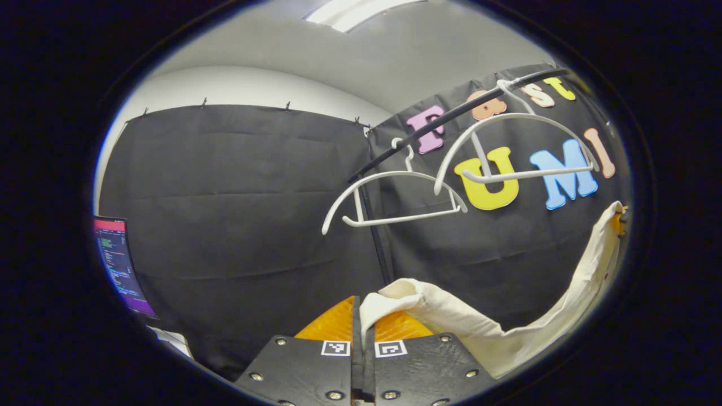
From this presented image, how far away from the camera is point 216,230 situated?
1.734 feet

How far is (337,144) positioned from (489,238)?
44.54 inches

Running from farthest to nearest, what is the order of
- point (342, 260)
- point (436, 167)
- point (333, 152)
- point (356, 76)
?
point (356, 76), point (333, 152), point (436, 167), point (342, 260)

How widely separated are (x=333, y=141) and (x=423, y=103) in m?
0.776

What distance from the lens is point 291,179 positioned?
847 mm

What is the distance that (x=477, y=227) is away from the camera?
2.231 feet

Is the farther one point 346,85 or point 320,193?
point 346,85

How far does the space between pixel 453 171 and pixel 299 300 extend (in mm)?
1017

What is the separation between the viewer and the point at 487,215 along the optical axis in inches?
26.01

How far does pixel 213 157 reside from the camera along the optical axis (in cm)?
62.6

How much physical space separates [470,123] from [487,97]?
2.732 ft

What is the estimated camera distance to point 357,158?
122.8 centimetres

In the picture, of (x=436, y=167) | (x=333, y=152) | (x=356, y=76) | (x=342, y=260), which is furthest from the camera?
(x=356, y=76)

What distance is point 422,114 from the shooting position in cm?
110.0

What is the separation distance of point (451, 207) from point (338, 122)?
1169 mm

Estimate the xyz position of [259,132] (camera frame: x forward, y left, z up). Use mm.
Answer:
(862, 597, 488)

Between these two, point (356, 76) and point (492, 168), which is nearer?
point (492, 168)

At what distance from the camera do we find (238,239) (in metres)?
0.578

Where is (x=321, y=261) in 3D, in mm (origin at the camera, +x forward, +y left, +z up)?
(752, 172, -286)

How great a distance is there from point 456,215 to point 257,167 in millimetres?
999

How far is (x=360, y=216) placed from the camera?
272 mm

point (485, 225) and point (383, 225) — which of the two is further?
point (383, 225)

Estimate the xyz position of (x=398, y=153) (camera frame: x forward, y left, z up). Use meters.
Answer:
(1.172, -0.261, 0.399)
